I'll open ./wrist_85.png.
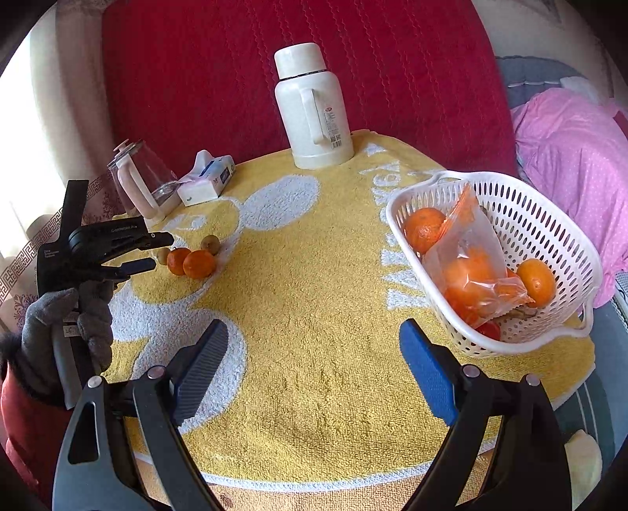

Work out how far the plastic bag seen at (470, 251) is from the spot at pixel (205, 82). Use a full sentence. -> The real-world distance between the plastic bag seen at (470, 251) and the spot at pixel (205, 82) is approximately 38.4 in.
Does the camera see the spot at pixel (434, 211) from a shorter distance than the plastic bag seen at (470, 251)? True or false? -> False
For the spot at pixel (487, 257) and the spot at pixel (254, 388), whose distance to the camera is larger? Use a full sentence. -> Of the two, the spot at pixel (487, 257) and the spot at pixel (254, 388), the farther is the spot at pixel (254, 388).
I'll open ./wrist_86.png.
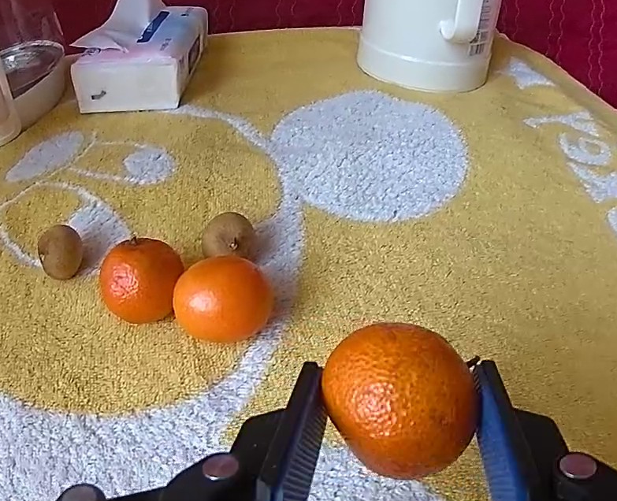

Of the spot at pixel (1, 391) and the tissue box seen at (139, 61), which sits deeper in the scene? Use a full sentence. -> In this photo, of the spot at pixel (1, 391) and the tissue box seen at (139, 61), the more distant one is the tissue box seen at (139, 61).
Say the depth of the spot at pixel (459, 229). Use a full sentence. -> The spot at pixel (459, 229) has a depth from the camera of 10.1 in.
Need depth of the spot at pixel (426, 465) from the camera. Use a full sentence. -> The z-distance from the camera to the spot at pixel (426, 465) is 3.8 in.
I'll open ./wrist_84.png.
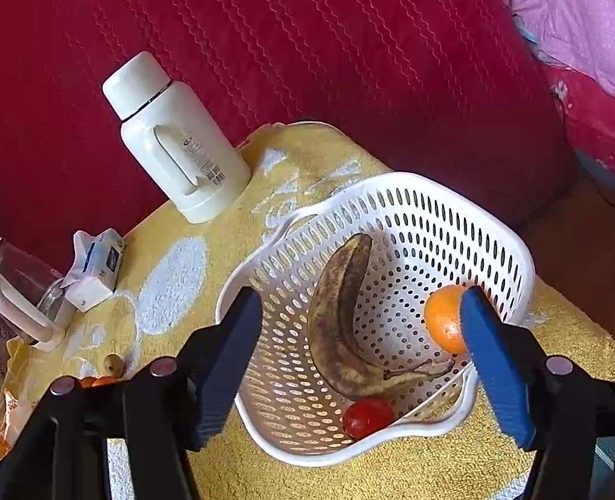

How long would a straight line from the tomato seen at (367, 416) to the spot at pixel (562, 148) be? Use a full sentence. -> In the real scene, the tomato seen at (367, 416) and the spot at pixel (562, 148) are separated by 45.0 in, point to point.
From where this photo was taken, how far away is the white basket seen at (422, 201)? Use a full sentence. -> The white basket seen at (422, 201) appears at a camera distance of 9.3 in.
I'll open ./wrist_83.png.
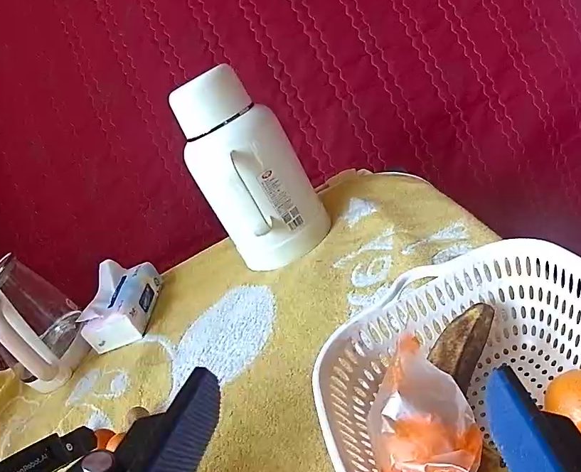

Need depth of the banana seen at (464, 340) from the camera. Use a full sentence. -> The banana seen at (464, 340) is at a depth of 9.4 in.
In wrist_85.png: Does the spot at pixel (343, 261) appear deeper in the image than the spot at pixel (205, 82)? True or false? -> False
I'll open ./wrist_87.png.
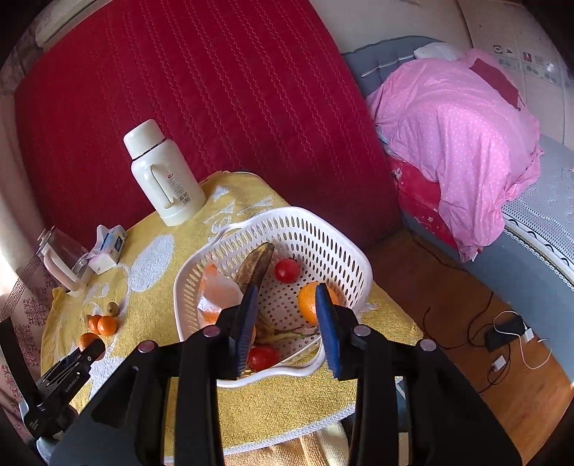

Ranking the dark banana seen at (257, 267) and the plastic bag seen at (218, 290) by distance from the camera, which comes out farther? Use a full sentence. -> Of the dark banana seen at (257, 267) and the plastic bag seen at (218, 290), the one sitting further away is the dark banana.
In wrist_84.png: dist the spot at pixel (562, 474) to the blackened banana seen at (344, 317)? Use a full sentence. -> The spot at pixel (562, 474) and the blackened banana seen at (344, 317) sit about 7.9 in from each other.
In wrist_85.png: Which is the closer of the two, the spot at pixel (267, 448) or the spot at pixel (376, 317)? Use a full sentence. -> Comparing how far the spot at pixel (267, 448) and the spot at pixel (376, 317) are from the camera, the nearer is the spot at pixel (267, 448).
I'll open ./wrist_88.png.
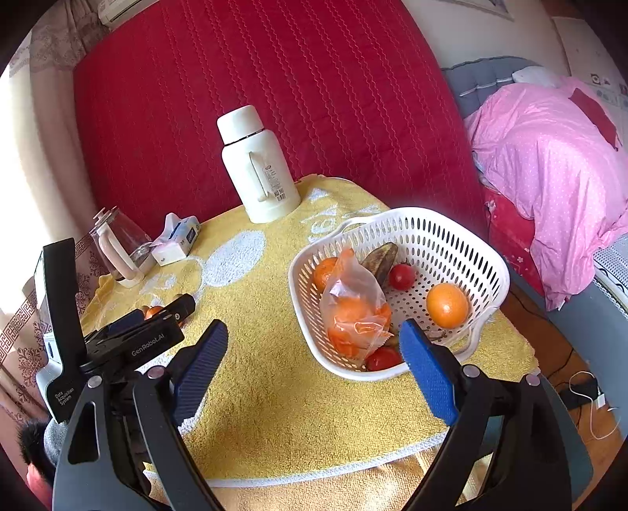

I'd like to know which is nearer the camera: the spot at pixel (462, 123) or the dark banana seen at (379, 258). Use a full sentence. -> The spot at pixel (462, 123) and the dark banana seen at (379, 258) differ in depth, and the closer of them is the dark banana seen at (379, 258).
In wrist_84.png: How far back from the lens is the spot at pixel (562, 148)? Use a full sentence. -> The spot at pixel (562, 148) lies at roughly 37.0 in from the camera.
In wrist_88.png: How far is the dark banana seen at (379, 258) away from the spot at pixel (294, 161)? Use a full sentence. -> The Euclidean distance from the dark banana seen at (379, 258) to the spot at pixel (294, 161) measures 28.4 in.
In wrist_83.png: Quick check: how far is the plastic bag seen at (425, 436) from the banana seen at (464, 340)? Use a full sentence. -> Measured point to point, the plastic bag seen at (425, 436) and the banana seen at (464, 340) are 3.6 in apart.
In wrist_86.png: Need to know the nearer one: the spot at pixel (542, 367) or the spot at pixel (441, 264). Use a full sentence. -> Of the spot at pixel (542, 367) and the spot at pixel (441, 264), the camera is closer to the spot at pixel (542, 367).
